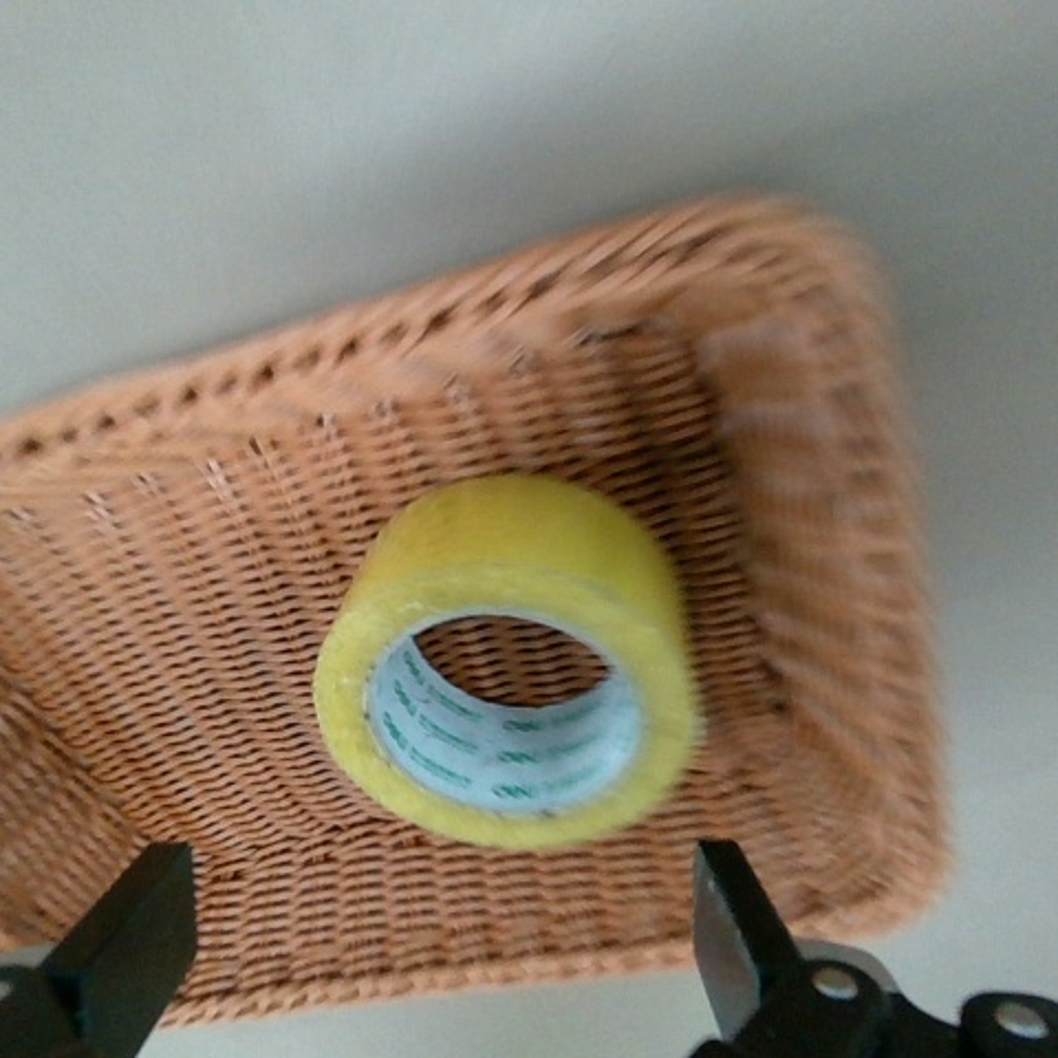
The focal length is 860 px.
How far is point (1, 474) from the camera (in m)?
0.216
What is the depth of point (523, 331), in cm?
22.3
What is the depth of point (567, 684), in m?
0.302
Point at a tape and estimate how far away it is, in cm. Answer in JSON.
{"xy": [516, 545], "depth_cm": 22.8}
